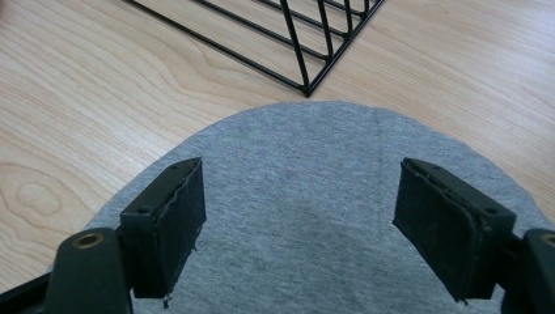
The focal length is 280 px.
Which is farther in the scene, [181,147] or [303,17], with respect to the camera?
[303,17]

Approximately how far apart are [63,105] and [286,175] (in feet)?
0.447

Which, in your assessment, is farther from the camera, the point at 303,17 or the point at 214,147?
the point at 303,17

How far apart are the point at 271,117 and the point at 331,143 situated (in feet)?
0.122

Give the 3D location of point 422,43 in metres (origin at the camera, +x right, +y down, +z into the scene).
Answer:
(0.110, -0.086, 0.213)

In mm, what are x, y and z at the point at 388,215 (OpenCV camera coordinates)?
(55, 29, 141)

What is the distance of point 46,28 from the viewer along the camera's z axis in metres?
0.194

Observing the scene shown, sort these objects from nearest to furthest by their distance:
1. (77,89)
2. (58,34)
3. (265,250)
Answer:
(265,250) → (77,89) → (58,34)

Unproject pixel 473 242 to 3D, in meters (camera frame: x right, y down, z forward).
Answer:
(0.046, 0.020, 0.066)

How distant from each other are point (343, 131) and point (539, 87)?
15.6 cm

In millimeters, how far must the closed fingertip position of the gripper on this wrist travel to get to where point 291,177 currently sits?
35

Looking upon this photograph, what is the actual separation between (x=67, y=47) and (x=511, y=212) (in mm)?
244

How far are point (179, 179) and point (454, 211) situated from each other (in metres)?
0.073

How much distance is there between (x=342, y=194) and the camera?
0.474 feet

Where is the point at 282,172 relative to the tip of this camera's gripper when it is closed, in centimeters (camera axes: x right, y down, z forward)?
(-0.6, -0.1, 3.6)

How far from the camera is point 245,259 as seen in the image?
0.414 feet

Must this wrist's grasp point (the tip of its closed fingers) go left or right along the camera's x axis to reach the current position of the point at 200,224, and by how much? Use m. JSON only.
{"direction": "left", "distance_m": 0.034}

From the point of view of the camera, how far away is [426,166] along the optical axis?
0.089 m

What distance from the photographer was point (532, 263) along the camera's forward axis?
5.8 cm

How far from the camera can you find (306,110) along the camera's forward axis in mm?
167

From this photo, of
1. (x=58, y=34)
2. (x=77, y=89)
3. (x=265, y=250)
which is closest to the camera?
(x=265, y=250)

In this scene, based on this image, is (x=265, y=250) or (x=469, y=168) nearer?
(x=265, y=250)

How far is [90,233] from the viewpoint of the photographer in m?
0.063

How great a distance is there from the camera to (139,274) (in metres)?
0.064

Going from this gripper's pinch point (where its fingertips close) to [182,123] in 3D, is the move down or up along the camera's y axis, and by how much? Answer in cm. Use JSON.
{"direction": "up", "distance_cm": 2.8}

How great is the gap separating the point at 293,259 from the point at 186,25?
17.8 centimetres

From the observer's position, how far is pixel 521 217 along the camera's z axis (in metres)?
0.141
